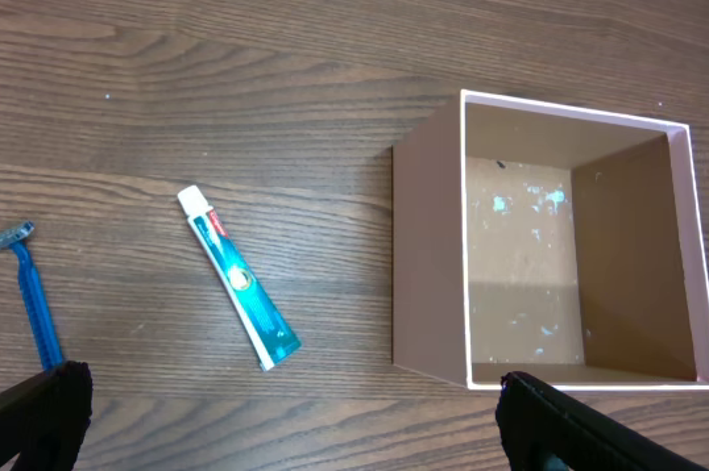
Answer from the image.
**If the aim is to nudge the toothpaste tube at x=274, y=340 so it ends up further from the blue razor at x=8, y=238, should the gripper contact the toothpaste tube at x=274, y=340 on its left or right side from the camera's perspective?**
left

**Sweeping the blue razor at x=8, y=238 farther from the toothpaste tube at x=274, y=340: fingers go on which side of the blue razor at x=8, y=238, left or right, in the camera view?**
right

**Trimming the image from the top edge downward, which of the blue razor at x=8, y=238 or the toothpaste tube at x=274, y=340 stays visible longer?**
the toothpaste tube

